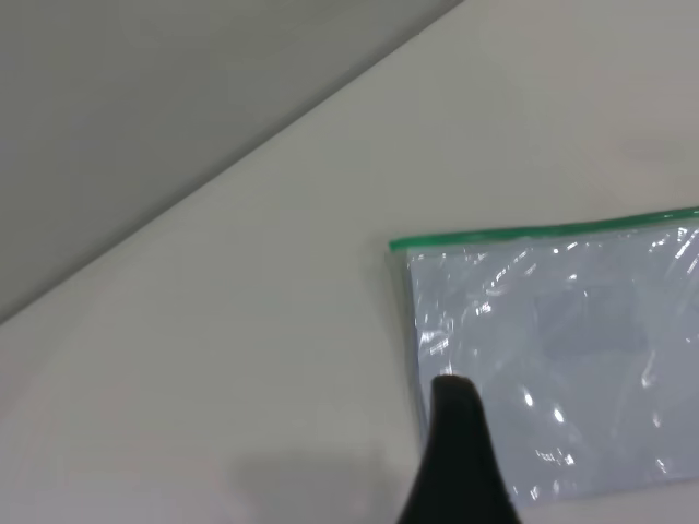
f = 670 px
Can you tell how far point column 32, row 407 is from the camera? Looks like 56.3 cm.
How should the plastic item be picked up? Pinch it gently by an edge
Distance of the bag at column 557, row 350 from the lens? Roughly 58.7 cm from the viewpoint.
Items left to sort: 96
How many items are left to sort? 96 items
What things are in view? A clear plastic bag with a green edge, a pale surface, and a black gripper finger
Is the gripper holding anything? No, it doesn't appear to be holding anything
